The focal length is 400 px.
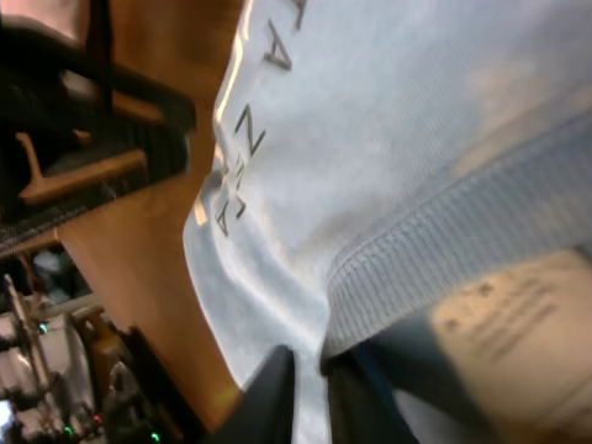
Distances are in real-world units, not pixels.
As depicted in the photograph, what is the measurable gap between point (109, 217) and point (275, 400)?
438 mm

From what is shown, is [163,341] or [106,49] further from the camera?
[163,341]

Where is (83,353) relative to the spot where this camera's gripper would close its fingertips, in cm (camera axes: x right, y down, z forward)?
(-99.0, 57.7, 179.1)

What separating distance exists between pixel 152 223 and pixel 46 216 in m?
0.217

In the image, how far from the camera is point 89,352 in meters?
1.867

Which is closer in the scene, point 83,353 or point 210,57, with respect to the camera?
point 210,57

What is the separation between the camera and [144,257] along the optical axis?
0.386 metres

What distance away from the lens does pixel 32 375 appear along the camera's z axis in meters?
2.319

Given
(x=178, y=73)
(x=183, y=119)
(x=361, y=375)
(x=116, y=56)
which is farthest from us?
(x=116, y=56)

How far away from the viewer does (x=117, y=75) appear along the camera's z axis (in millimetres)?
171

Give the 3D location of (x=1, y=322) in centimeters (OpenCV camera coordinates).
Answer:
(-184.4, 63.2, 255.7)

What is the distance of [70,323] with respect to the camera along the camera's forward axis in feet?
6.572

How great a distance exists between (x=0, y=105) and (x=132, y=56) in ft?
0.684

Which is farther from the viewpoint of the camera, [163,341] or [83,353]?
[83,353]

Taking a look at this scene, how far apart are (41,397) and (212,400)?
246.3 centimetres

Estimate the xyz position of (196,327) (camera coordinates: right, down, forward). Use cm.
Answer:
(-7.9, 8.5, 32.5)

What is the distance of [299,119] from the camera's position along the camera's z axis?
0.116 metres

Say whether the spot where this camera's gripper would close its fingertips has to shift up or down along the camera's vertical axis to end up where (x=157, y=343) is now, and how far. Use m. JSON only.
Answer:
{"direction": "down", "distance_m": 0.091}

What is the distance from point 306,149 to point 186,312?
0.252 metres

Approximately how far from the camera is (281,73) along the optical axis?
0.115m

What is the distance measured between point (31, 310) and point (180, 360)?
9.417 feet

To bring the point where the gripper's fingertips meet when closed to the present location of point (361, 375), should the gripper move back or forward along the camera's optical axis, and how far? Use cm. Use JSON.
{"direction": "back", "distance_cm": 2.1}

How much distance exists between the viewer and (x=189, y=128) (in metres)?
0.188

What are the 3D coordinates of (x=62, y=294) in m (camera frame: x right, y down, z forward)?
(-1.769, 0.548, 3.081)

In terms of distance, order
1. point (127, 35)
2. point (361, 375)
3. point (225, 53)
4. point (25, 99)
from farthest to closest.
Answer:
point (127, 35), point (225, 53), point (25, 99), point (361, 375)

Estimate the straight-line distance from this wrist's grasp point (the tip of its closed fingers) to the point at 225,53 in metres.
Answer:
0.171

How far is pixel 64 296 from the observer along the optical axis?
10.076 feet
